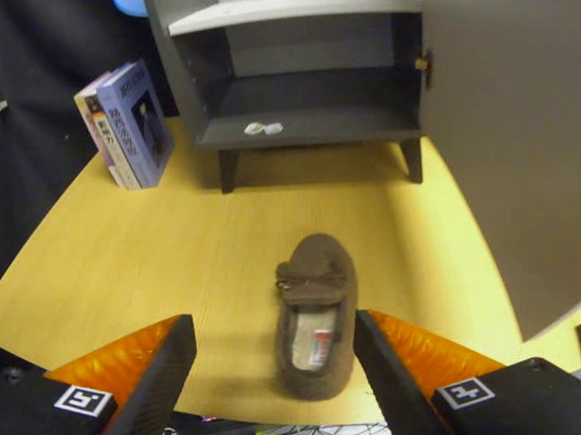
Which is nearer to us in this shot, the wooden tabletop near x=142, y=259 or the brown slipper-style shoe near x=315, y=315?
Going with the brown slipper-style shoe.
Which is nearer to us in this shot, the surface at x=210, y=111 or the surface at x=421, y=12?
Going with the surface at x=421, y=12.
Which is nearer to us in this shot, the surface at x=8, y=303 or the surface at x=259, y=70?
Going with the surface at x=8, y=303.
Which is nearer to us in this shot, the surface at x=485, y=294 or the surface at x=433, y=345?
Going with the surface at x=433, y=345.
The surface at x=222, y=77 — depth (meters)? Roughly is fine.
I'd say 0.60 meters.
How far off is the wooden tabletop near x=142, y=259 from the brown slipper-style shoe near x=315, y=315 (meters)? Roughly is fine.
I get 0.30 meters.
